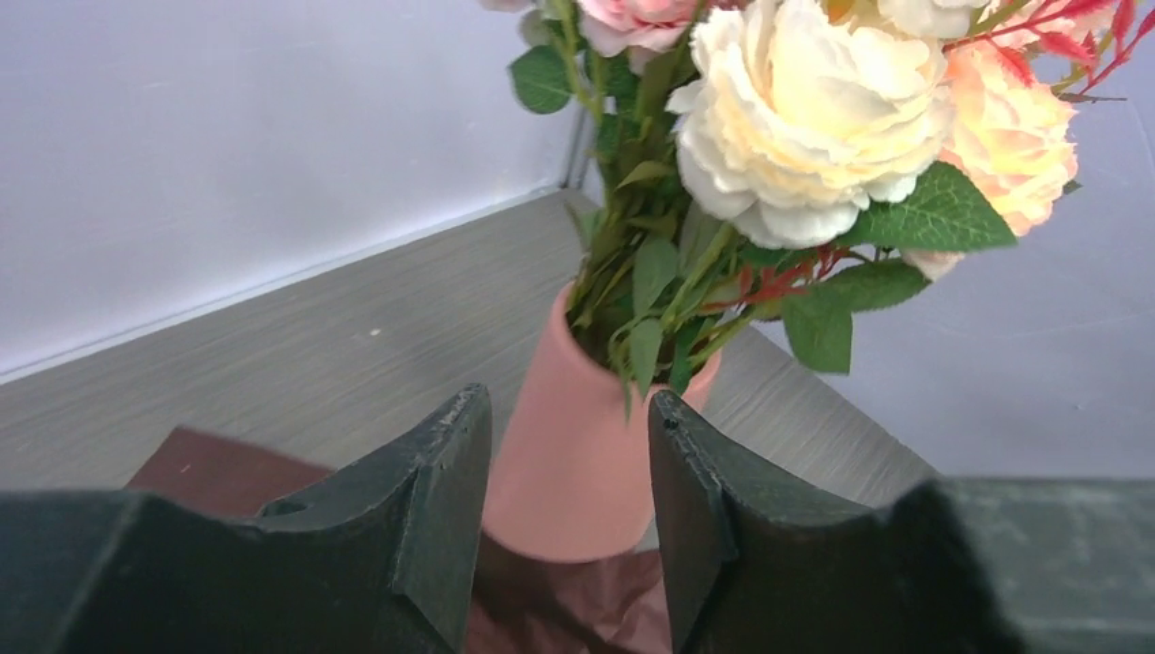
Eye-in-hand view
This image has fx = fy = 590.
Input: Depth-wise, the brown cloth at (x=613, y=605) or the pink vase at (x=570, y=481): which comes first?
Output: the pink vase
